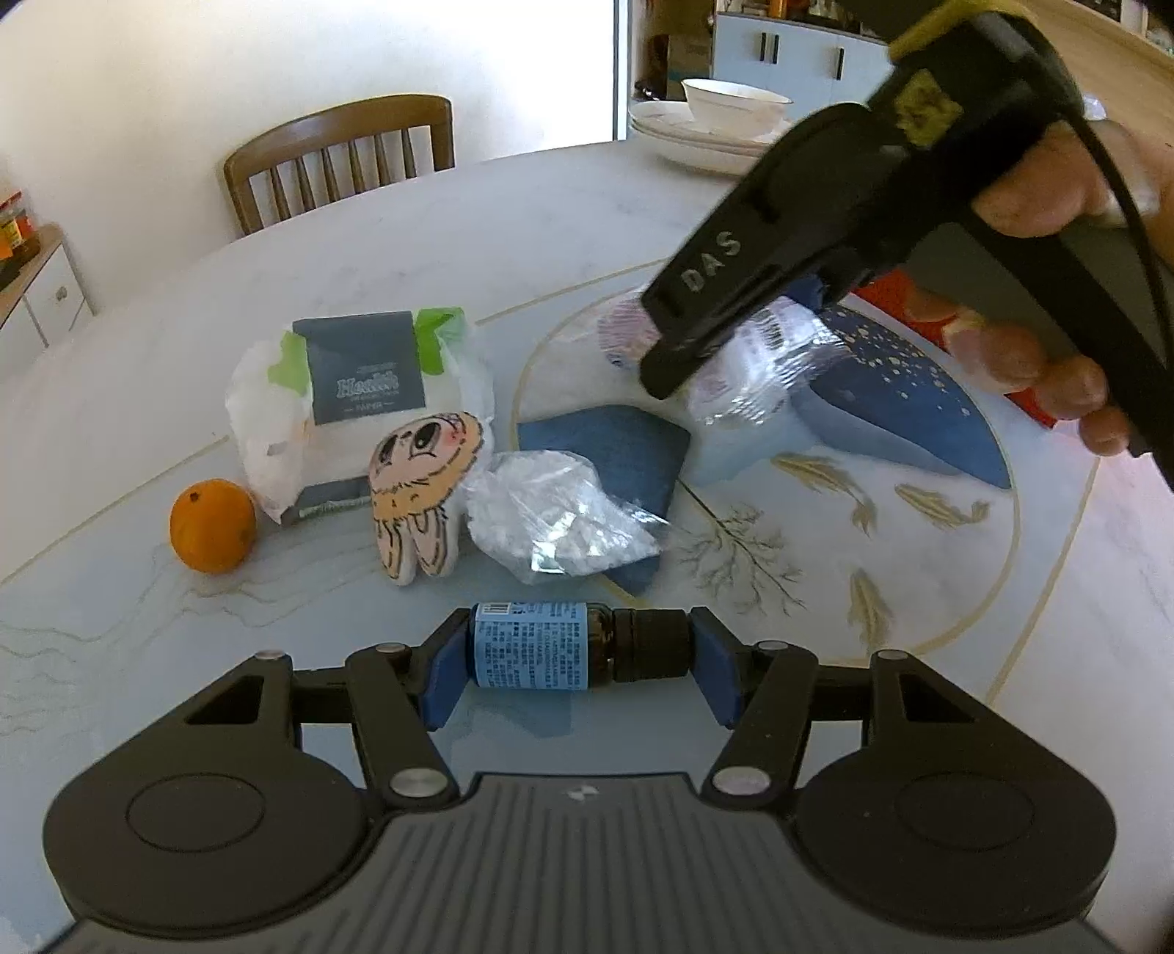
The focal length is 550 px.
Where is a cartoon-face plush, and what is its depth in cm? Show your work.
Pixel: (421, 500)
Edge pixels: (391, 579), (445, 411)
Apparent span = sqrt((445 - 391)^2 + (579 - 411)^2) = 176 px
Physical span: about 5.8 cm
Depth = focal length * physical span / apparent span = 550 * 5.8 / 176 = 18.1 cm
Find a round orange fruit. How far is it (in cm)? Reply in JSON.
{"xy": [213, 525], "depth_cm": 16.4}
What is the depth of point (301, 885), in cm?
3.8
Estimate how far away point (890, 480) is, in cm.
20.7
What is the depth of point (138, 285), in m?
0.765
